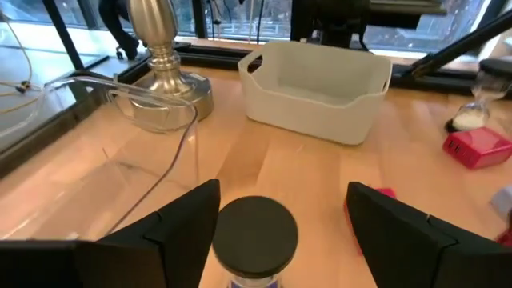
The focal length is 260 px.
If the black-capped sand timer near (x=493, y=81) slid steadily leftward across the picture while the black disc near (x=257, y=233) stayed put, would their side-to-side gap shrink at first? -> yes
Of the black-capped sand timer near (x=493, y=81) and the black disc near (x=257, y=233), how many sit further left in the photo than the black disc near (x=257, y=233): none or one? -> none
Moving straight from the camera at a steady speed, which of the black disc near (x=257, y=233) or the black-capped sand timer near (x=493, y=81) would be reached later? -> the black-capped sand timer
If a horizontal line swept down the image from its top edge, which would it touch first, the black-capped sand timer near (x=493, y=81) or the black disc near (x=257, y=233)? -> the black-capped sand timer
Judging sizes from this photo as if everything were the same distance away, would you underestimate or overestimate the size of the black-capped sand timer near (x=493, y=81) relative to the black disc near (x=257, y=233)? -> underestimate
